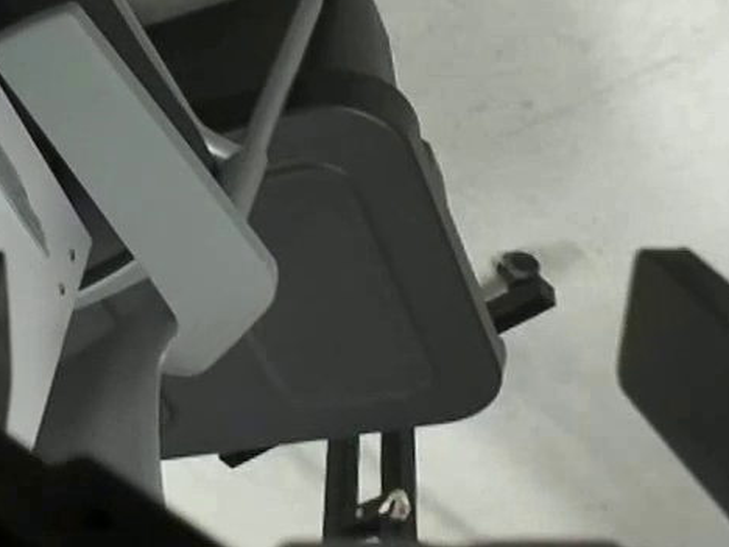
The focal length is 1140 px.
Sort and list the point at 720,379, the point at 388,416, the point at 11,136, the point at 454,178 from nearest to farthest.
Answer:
the point at 720,379 < the point at 11,136 < the point at 388,416 < the point at 454,178

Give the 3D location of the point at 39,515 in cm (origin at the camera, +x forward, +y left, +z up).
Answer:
(9.2, 2.6, -2.0)

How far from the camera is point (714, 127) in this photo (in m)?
1.28

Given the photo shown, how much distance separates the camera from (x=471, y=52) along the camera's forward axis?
4.019 ft

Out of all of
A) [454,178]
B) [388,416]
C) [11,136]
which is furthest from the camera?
[454,178]

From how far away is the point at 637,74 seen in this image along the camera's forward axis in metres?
1.24

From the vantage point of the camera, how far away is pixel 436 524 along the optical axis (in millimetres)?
1810

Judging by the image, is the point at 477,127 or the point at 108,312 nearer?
the point at 108,312

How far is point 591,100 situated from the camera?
1.27 m

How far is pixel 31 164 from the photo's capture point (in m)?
0.71

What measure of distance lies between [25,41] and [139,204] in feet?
0.33

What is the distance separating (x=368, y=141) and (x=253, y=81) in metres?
0.14

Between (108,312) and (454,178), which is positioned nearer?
(108,312)

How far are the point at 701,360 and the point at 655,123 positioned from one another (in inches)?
46.28

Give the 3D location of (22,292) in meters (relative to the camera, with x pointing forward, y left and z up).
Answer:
(0.670, 0.205, -0.013)

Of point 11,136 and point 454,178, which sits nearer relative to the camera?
point 11,136

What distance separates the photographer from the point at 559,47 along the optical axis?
122.1 centimetres

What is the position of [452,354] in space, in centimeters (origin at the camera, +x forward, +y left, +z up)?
(111.9, -7.7, -7.4)

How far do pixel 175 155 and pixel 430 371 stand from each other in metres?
0.65

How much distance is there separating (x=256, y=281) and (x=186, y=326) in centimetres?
5.0

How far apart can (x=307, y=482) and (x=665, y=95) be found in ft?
2.65

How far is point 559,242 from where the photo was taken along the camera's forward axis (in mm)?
1403

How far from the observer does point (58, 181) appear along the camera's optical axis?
0.77 m
